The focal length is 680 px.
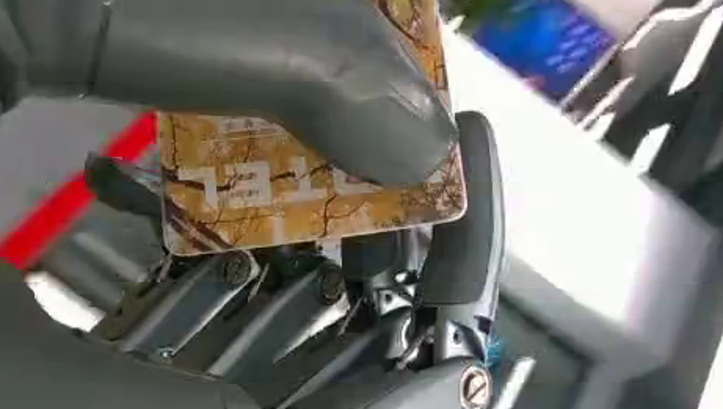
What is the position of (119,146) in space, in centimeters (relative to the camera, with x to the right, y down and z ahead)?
(-37.3, -8.9, 111.0)

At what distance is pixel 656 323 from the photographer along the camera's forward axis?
10.752 ft

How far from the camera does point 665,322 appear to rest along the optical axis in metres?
3.293

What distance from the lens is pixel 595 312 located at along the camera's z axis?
3.266 metres

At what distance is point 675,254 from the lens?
3.443 meters

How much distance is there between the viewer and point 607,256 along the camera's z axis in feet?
11.056

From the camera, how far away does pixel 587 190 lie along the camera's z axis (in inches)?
137.41

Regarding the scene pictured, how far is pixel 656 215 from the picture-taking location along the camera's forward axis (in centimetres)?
351.2

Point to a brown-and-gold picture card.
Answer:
[275,191]

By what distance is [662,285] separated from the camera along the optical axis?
336.3 cm
